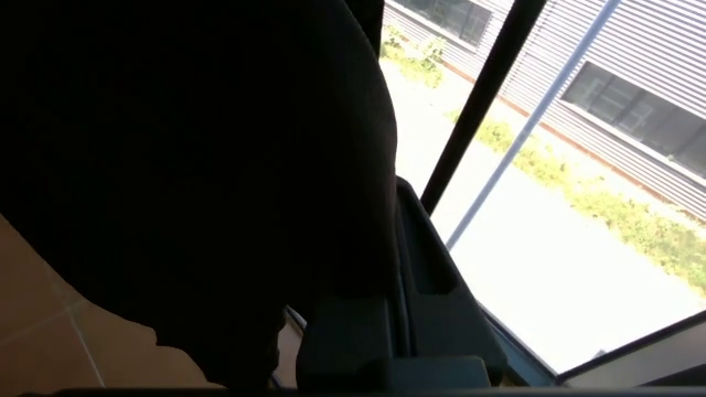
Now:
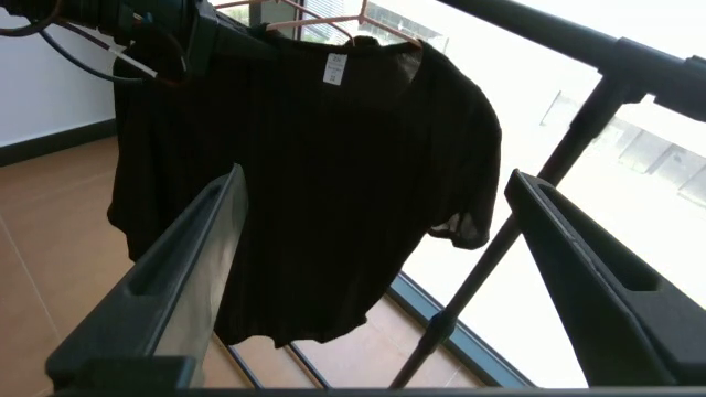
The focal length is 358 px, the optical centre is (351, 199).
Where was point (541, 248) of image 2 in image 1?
on the gripper
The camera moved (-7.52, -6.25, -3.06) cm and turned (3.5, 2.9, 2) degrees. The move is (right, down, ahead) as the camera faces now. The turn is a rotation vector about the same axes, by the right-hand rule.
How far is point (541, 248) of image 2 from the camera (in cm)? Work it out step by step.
Same point in image 1: it moves with the camera, so can't triangulate
Estimated depth ≈ 12.0 cm
